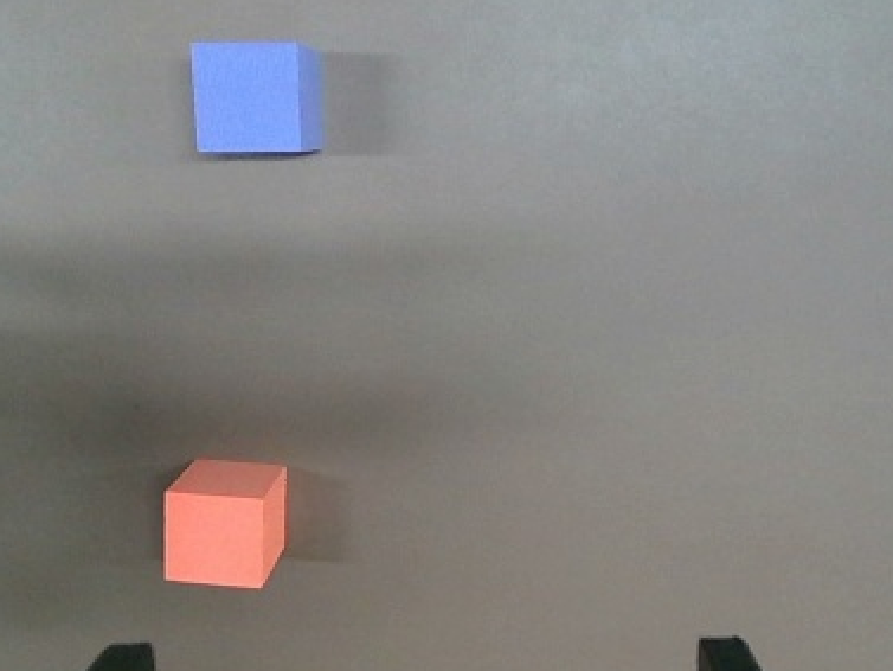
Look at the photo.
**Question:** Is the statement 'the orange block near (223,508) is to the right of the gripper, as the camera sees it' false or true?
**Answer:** False.

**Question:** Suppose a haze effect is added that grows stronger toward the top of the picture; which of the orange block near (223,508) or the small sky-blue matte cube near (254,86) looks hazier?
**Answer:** The small sky-blue matte cube.

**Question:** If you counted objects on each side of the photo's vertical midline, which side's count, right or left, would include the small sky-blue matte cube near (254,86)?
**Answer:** Left.

